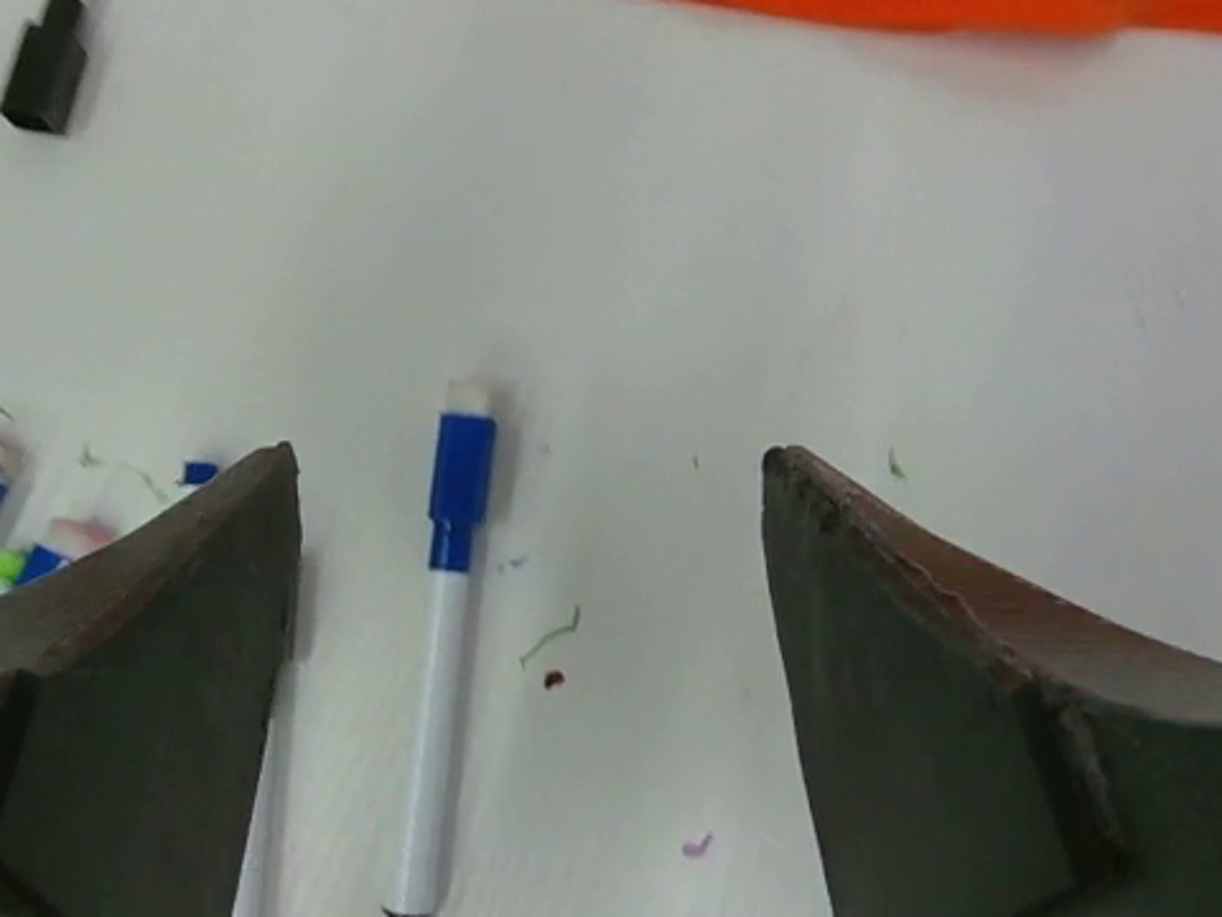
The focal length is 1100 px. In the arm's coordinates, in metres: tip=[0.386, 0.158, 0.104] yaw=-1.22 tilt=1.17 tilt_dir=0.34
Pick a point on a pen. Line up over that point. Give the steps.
Pen: pixel (467, 424)
Going straight down, the gripper lands at: (525, 544)
Error right in the image ~ -0.013 m
Error up in the image ~ 0.024 m
Image right, in the arm's axes = (cos(yaw), sin(yaw)) = (cos(-1.22), sin(-1.22)) = (0.344, -0.939)
Image up, in the arm's axes = (-sin(yaw), cos(yaw)) = (0.939, 0.344)
Move = error right * image right + error up * image up = -0.013 * (0.344, -0.939) + 0.024 * (0.939, 0.344) = (0.018, 0.020) m
Goal = tip + move = (0.386, 0.158) + (0.018, 0.020) = (0.404, 0.178) m
Length of the move = sqrt(0.018**2 + 0.020**2) = 0.027 m
Lined up before the move (within 0.02 m)? 0.027 >= 0.02, so no
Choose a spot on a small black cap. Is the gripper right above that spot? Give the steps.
Small black cap: pixel (54, 54)
Going straight down, the gripper lands at: (525, 544)
Error right in the image ~ -0.109 m
Error up in the image ~ 0.111 m
Image right, in the arm's axes = (cos(yaw), sin(yaw)) = (cos(-1.22), sin(-1.22)) = (0.344, -0.939)
Image up, in the arm's axes = (-sin(yaw), cos(yaw)) = (0.939, 0.344)
Move = error right * image right + error up * image up = -0.109 * (0.344, -0.939) + 0.111 * (0.939, 0.344) = (0.067, 0.141) m
Goal = tip + move = (0.386, 0.158) + (0.067, 0.141) = (0.453, 0.299) m
Length of the move = sqrt(0.067**2 + 0.141**2) = 0.156 m
Lined up (within 0.02 m)? 0.156 >= 0.02, so no
